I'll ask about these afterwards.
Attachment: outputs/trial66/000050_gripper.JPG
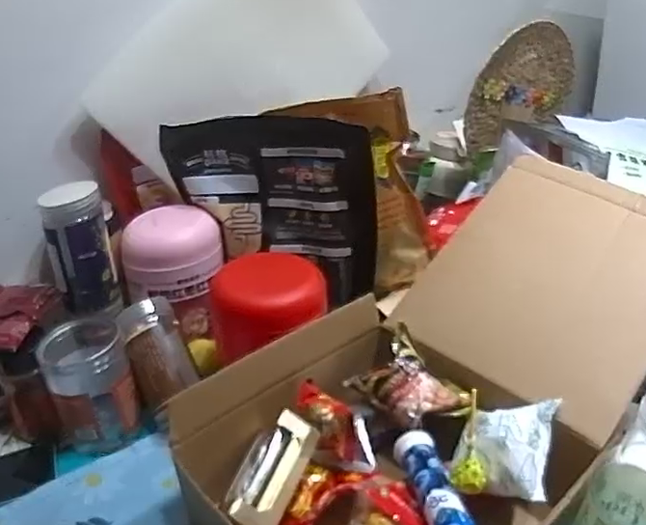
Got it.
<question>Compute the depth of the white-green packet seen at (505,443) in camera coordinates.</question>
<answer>approx. 15.8 inches</answer>
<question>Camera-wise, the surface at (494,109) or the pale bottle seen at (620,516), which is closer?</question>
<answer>the pale bottle seen at (620,516)</answer>
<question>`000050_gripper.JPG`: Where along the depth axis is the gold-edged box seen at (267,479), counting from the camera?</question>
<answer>approx. 16.2 inches</answer>
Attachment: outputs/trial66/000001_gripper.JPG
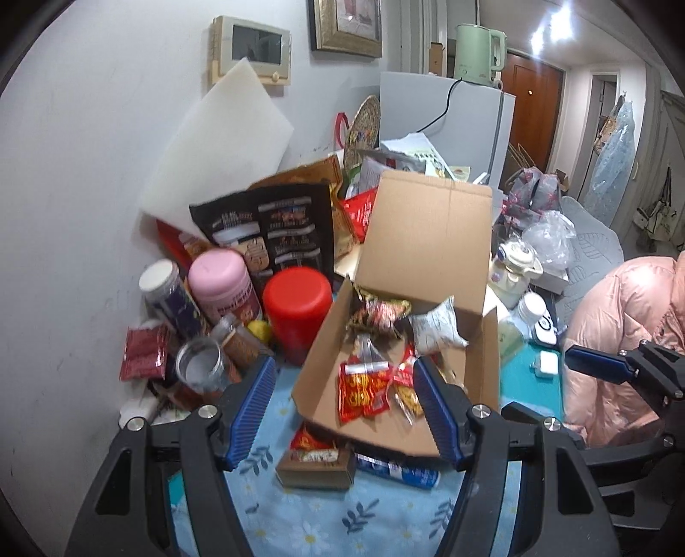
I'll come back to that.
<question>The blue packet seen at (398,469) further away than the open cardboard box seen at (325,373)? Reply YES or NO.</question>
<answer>NO</answer>
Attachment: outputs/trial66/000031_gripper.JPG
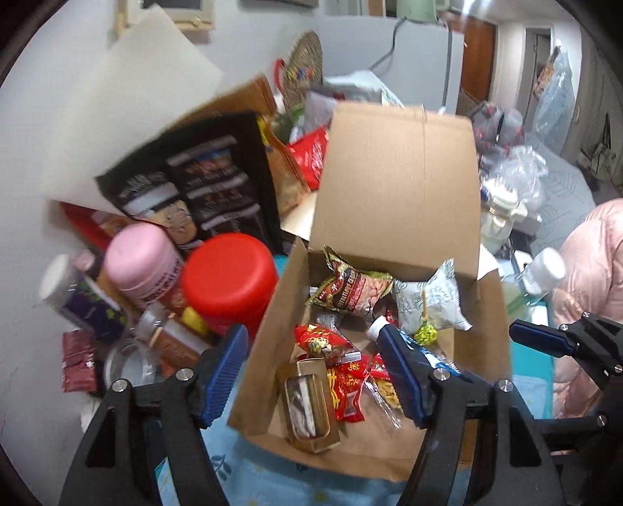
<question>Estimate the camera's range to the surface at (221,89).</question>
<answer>approx. 16.3 inches</answer>
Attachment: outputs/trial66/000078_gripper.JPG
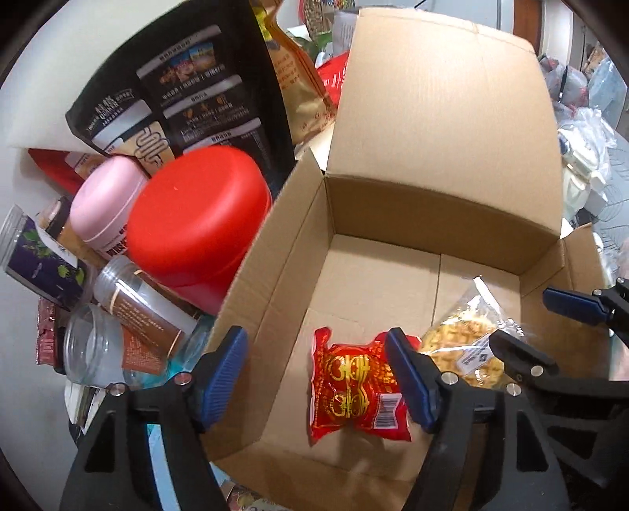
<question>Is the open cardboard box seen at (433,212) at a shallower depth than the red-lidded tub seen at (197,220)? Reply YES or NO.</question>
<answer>NO</answer>
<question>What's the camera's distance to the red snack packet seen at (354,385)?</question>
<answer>approx. 6.4 inches</answer>
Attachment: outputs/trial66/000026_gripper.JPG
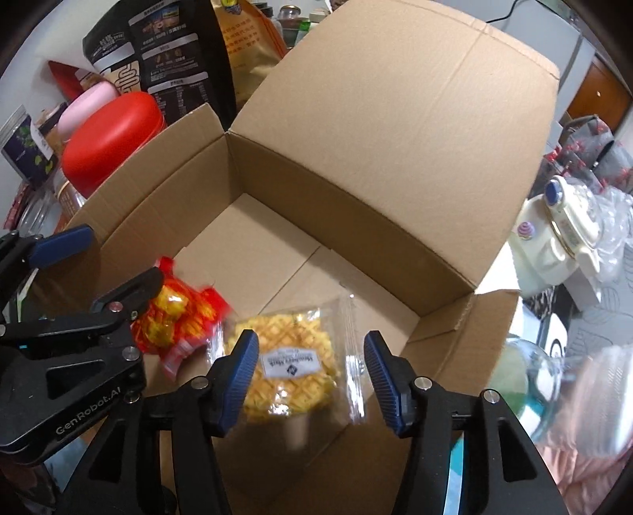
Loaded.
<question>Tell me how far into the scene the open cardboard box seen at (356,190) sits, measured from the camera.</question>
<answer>approx. 5.8 inches</answer>
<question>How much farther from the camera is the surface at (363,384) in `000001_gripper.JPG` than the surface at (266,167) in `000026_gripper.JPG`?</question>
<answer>7.7 inches</answer>
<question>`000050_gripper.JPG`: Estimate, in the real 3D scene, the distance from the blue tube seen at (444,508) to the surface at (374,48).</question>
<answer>approx. 23.7 inches</answer>
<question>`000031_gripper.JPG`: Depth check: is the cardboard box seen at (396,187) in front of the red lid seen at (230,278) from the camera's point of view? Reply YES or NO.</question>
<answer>NO</answer>
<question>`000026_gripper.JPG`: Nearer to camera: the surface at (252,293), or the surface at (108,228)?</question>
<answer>the surface at (108,228)</answer>
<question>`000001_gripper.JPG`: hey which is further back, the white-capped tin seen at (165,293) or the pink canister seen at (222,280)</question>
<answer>the pink canister</answer>
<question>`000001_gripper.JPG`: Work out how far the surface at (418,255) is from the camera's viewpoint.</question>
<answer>approx. 17.2 inches</answer>
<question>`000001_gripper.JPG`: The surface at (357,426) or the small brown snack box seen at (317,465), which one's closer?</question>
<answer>the small brown snack box seen at (317,465)</answer>
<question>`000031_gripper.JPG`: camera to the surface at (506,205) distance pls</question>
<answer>approx. 11.0 inches</answer>
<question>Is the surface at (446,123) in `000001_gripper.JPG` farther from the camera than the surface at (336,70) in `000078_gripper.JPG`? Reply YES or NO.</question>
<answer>YES</answer>
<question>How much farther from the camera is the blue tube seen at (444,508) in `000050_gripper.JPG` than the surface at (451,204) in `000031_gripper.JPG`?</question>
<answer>4.1 inches</answer>
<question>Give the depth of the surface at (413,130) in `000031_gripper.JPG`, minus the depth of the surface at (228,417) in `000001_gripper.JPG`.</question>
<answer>8.6 inches</answer>
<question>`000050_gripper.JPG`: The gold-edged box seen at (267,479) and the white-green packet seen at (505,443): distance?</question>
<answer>approx. 7.0 inches</answer>
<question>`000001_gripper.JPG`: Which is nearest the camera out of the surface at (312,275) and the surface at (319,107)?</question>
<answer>the surface at (312,275)</answer>
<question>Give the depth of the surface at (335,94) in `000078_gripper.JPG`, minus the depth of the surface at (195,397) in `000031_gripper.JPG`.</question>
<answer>7.5 inches</answer>
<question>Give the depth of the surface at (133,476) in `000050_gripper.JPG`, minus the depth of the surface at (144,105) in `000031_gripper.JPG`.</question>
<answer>9.6 inches</answer>
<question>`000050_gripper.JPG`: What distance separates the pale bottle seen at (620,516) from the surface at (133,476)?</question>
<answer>approx. 15.9 inches</answer>
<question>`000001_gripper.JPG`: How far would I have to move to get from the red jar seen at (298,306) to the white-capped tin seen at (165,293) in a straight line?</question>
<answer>approx. 7.2 inches</answer>
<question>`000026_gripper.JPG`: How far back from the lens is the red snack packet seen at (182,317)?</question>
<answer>approx. 6.8 inches</answer>
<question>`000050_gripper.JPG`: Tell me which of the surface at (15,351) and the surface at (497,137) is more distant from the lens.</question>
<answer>the surface at (497,137)</answer>
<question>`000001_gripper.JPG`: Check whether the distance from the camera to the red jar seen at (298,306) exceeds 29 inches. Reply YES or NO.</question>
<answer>NO</answer>
